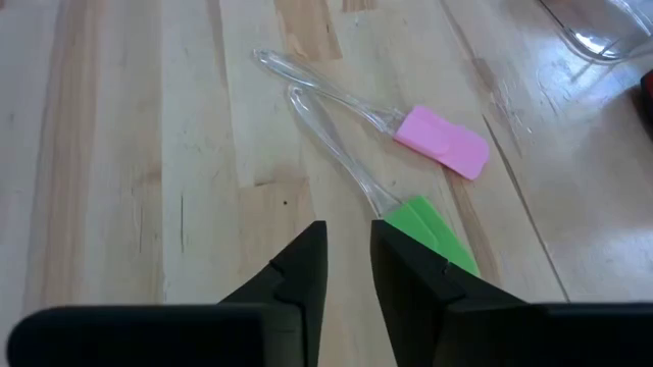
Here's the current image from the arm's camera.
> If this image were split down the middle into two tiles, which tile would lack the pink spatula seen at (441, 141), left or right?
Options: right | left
left
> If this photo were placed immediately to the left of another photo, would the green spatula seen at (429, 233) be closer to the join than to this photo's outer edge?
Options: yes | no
yes
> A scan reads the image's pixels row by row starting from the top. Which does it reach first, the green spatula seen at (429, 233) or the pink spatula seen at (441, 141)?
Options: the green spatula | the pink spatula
the pink spatula
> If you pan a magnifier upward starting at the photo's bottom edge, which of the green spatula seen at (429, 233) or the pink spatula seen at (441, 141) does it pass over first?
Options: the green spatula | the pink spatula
the green spatula
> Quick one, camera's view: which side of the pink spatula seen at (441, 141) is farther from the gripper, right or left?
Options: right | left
right
